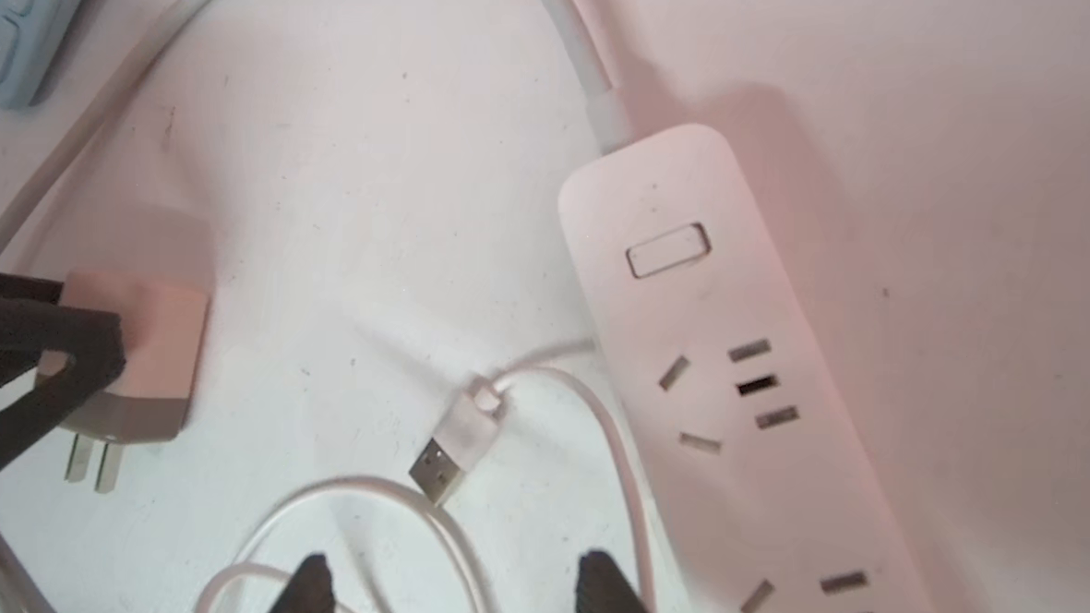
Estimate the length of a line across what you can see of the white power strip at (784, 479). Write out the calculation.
Actual size ≈ 4.0 cm
Opposite edges: (667, 531), (864, 445)
Size in the image = √((864 − 667)² + (531 − 445)²) = 215 px
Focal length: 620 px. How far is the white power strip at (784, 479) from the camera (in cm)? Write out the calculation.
Depth = focal length × actual size ÷ size in the image = 620 × 4.0 ÷ 215 = 11.5 cm
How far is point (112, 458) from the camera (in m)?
0.206
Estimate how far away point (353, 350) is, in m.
0.183
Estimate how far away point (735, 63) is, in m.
0.162
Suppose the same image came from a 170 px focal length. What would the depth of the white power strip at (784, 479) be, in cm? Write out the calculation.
Depth = focal length × actual size ÷ size in the image = 170 × 4.0 ÷ 215 = 3.2 cm
